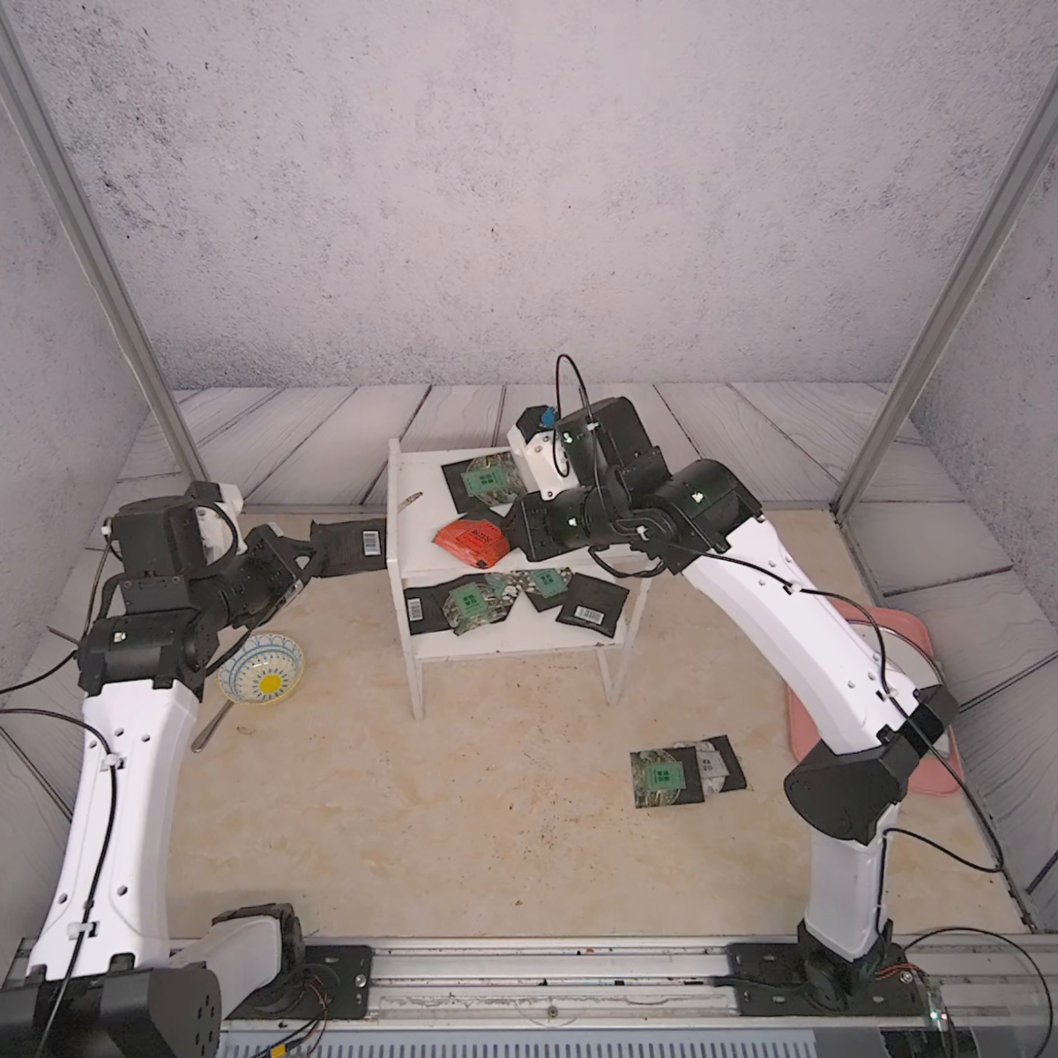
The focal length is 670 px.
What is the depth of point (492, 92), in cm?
78.2
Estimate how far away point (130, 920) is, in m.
0.390
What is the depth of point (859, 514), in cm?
124.0
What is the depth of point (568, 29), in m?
0.738
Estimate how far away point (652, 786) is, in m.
0.888
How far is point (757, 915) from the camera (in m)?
0.798
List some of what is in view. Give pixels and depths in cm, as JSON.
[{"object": "green tea bag top shelf", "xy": [495, 482], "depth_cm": 79.6}, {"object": "black tea bag under red", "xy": [344, 547], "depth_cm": 72.9}, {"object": "metal base rail", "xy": [321, 996], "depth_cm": 73.2}, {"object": "black barcode tea bag", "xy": [423, 607], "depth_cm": 89.2}, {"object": "metal spoon", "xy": [205, 733], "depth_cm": 94.7}, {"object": "black barcode tea bag", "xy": [587, 603], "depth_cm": 88.6}]
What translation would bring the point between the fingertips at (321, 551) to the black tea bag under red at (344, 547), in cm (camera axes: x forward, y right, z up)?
0.2, 2.5, 0.5
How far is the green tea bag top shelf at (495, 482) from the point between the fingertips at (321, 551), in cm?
21.8
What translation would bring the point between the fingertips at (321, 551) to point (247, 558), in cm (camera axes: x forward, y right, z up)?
-9.9, -4.4, -0.7
